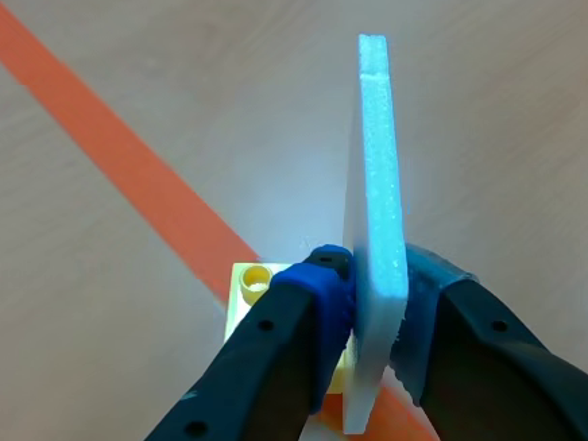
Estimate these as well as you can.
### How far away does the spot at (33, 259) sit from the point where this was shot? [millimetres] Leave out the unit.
191

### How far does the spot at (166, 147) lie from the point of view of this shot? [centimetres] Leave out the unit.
21.3

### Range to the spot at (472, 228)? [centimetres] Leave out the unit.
18.0

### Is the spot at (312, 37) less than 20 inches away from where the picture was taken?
Yes.

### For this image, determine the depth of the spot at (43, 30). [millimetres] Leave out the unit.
261

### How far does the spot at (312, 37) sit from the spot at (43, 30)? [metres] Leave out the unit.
0.128

